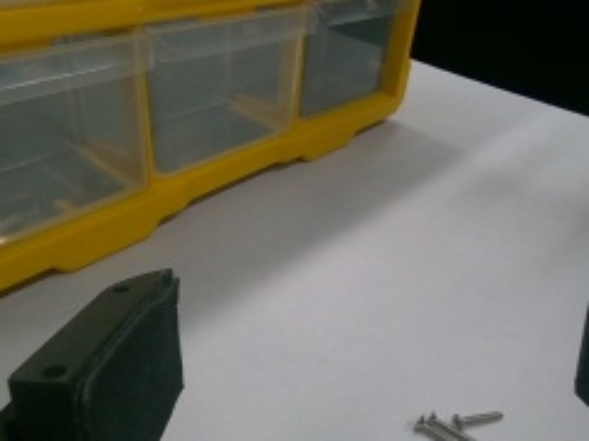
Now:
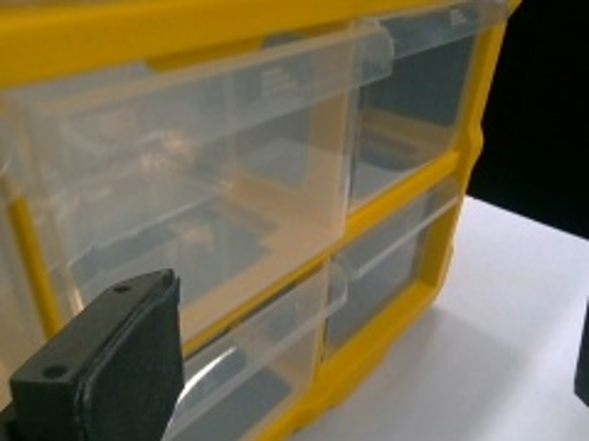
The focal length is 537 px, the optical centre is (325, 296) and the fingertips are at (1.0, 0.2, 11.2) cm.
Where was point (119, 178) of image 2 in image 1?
out of view
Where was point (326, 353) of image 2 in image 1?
[300, 118]
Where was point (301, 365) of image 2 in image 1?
[280, 118]
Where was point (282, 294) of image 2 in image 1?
[265, 9]
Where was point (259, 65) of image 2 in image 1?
out of view
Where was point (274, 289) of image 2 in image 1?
[259, 3]
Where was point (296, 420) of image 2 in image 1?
[279, 149]
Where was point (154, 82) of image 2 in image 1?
out of view
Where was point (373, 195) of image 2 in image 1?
out of view
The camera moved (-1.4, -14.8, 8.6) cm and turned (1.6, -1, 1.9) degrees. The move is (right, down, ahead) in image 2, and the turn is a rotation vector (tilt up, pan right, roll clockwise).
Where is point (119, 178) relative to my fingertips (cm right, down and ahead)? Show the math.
In image 1: out of view, so can't triangulate
Depth ≈ 13.5 cm
Right of the camera = (x - centre x) * depth / focal length = (119 - 325) * 13.5 / 537 = -5.2 cm
Down from the camera = (y - centre y) * depth / focal length = (178 - 296) * 13.5 / 537 = -3.0 cm
From the fingertips = (right, down, depth) - fingertips = (-5.2, -3.0, 13.5) - (1.0, 0.2, 11.2) = (-6.2, -3.2, 2.3) cm
Between the fingers? no
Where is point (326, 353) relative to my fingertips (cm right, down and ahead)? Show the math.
In image 1: (300, 118)
Lens distortion: small
Corrected for the turn = (300, 118) rotated by (-1.6, 1, -1.9) degrees = (304, 135)
Disparity in y = 135 - 353 = -218 px
Pixels from centre = 135 - 296 = -161 px
Depth = (focal length * move down - pixels from centre * move ahead) / disparity = (537 * (-14.8) - (-161) * 8.6) / (-218) = (-7947.6 - (-1384.6)) / (-218) = -6563 / (-218) = 30.1 cm
Right of the camera = (x - centre x) * depth / focal length = (326 - 325) * 30.1 / 537 = 0.1 cm
Down from the camera = (y - centre y) * depth / focal length = (353 - 296) * 30.1 / 537 = 3.2 cm
From the fingertips = (right, down, depth) - fingertips = (0.1, 3.2, 30.1) - (1.0, 0.2, 11.2) = (-0.9, 3.0, 18.9) cm
Between the fingers? no
